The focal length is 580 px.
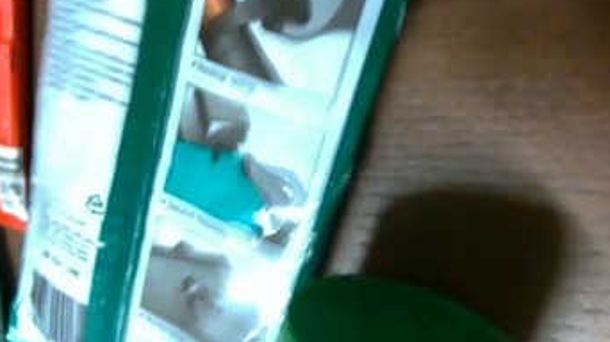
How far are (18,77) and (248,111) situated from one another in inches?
4.62

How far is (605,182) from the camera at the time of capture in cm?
14.9

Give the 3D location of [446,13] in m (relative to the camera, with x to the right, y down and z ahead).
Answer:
(0.038, -0.043, 0.161)

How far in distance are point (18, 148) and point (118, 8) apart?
87 mm

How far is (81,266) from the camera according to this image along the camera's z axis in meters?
0.226

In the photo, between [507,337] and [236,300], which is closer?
[507,337]

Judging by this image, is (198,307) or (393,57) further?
(198,307)

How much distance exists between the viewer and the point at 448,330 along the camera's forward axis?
14.9 centimetres

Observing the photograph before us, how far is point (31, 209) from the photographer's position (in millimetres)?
240

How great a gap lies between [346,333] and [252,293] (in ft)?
0.173

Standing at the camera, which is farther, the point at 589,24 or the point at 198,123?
the point at 198,123

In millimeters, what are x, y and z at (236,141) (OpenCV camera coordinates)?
(-22, -9, 181)

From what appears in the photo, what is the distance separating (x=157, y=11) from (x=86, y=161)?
6.5 cm

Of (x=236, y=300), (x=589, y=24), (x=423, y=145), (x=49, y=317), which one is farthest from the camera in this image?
(x=49, y=317)

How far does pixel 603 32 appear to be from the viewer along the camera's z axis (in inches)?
5.69

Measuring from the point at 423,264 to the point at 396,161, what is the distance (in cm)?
3.2

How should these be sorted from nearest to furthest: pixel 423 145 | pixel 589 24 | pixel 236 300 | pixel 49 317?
pixel 589 24 → pixel 423 145 → pixel 236 300 → pixel 49 317

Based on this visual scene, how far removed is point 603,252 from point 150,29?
0.496ft

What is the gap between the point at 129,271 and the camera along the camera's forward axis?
8.42 inches

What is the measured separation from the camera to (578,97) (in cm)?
14.9

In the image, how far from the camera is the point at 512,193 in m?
0.160

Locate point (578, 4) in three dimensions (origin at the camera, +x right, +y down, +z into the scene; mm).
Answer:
(67, -41, 146)

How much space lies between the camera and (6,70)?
23.4 centimetres
